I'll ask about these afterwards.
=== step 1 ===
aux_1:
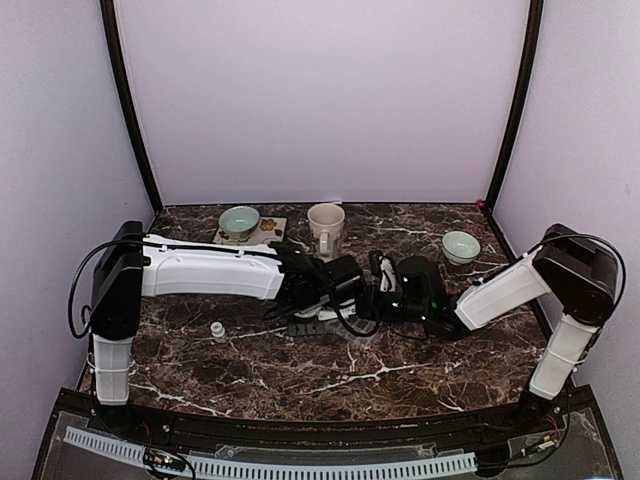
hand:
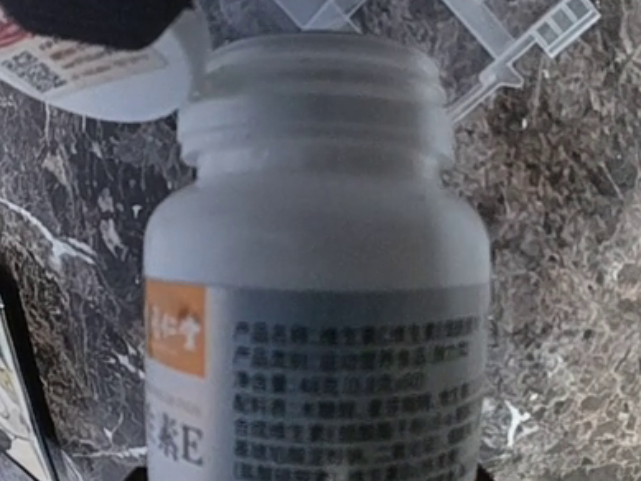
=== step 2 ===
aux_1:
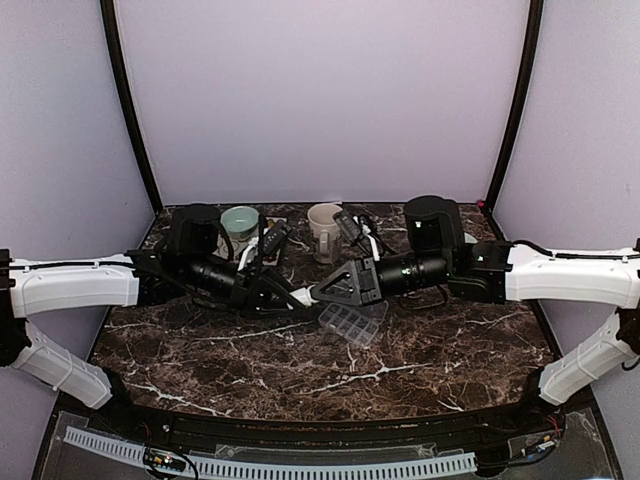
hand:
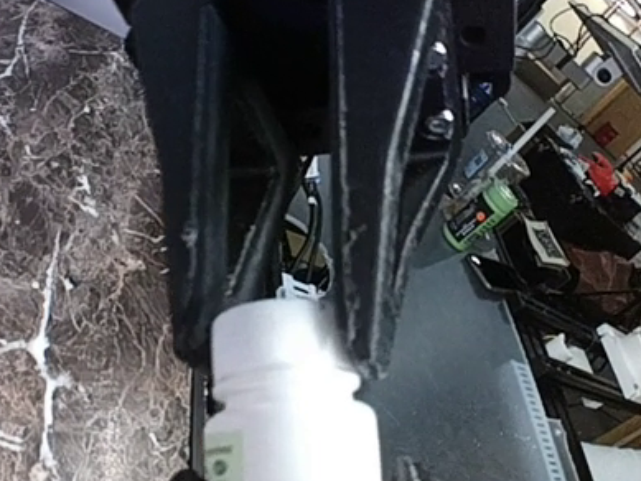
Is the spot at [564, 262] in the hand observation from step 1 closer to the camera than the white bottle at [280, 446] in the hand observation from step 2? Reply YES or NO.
NO
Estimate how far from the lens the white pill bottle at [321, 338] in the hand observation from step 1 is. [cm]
about 5.7 centimetres
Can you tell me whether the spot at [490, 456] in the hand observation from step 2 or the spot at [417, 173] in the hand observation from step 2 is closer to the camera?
the spot at [417, 173] in the hand observation from step 2
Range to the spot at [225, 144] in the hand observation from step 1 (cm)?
about 6.4 centimetres
